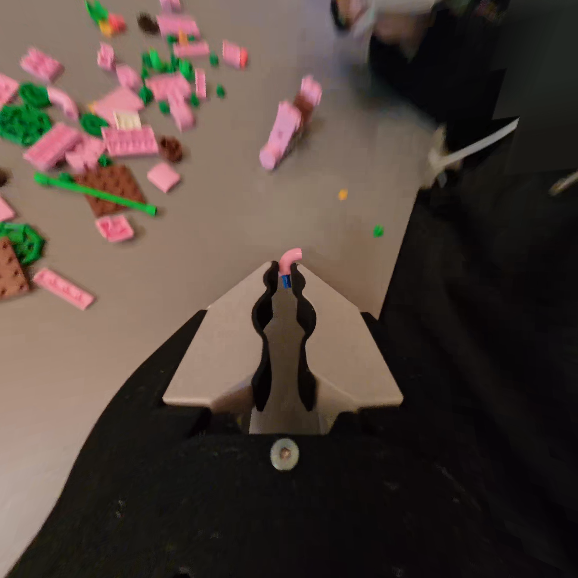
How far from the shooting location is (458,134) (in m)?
0.330

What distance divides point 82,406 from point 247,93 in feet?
0.926

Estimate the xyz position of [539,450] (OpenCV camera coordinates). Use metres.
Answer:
(0.153, 0.099, 0.148)

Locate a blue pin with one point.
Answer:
[290, 262]

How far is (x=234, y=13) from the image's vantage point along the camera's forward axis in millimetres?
248

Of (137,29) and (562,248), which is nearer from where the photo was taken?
(562,248)

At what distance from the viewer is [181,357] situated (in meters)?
0.076

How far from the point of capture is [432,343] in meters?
0.205

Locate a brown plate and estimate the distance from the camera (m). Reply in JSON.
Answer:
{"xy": [109, 188], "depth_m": 0.167}

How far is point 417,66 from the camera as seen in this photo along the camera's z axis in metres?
0.290

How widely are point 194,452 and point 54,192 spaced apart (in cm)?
19.6

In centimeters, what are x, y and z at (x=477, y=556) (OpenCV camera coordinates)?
(3.0, 4.2, 3.8)

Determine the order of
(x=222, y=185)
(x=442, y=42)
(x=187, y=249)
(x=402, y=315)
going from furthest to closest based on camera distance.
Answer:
(x=442, y=42) → (x=402, y=315) → (x=222, y=185) → (x=187, y=249)

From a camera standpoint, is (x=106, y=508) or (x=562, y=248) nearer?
(x=106, y=508)

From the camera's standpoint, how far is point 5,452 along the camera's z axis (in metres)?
0.124

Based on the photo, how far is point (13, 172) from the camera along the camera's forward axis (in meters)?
0.152

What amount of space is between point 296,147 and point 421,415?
249mm

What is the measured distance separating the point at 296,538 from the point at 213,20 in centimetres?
36.7

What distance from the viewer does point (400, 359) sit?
7.6 cm

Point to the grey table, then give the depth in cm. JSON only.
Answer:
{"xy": [219, 250], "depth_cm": 18.9}
